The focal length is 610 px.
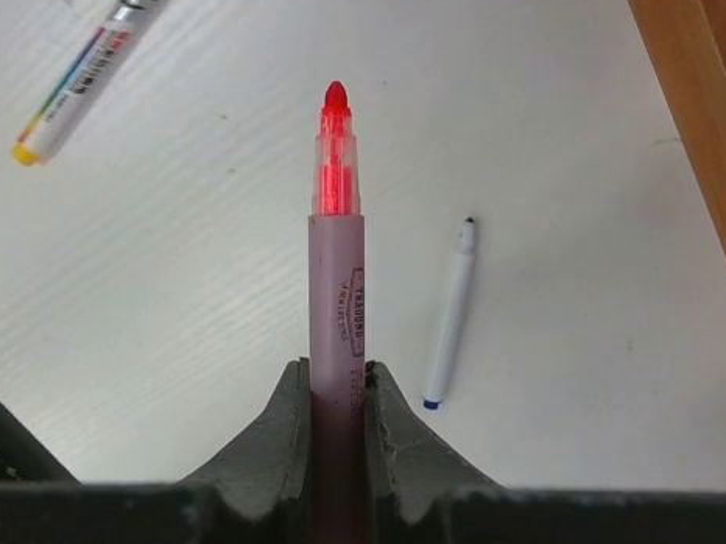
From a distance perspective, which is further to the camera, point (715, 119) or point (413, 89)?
point (413, 89)

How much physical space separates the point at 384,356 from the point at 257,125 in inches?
4.23

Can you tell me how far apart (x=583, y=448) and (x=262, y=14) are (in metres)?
0.223

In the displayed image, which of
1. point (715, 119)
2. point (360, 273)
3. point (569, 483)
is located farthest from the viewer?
point (569, 483)

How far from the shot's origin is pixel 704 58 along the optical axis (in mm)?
183

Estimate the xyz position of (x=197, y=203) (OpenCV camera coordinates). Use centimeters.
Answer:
(-6.7, -2.7, 24.5)

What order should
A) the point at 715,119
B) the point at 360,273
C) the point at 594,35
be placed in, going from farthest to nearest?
the point at 594,35 → the point at 715,119 → the point at 360,273

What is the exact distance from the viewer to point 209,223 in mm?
247

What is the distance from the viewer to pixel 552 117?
0.229 m

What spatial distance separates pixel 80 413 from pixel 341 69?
0.640 ft

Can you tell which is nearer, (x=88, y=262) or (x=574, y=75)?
(x=574, y=75)

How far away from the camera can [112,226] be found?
250 millimetres

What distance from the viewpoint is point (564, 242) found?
242 mm

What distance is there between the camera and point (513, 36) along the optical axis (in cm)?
22.1

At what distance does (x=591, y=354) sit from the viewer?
10.08 inches

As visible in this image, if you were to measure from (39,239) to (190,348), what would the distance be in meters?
0.078

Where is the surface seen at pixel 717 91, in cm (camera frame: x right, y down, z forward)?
(10.6, -5.4, 18.6)

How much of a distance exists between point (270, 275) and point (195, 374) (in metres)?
0.060

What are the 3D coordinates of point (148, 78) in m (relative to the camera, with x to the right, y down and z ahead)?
(-0.081, -0.073, 0.231)

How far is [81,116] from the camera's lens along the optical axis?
0.237 m

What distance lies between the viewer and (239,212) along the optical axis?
0.805ft

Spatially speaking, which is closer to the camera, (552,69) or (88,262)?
(552,69)

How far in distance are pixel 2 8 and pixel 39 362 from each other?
0.146 metres
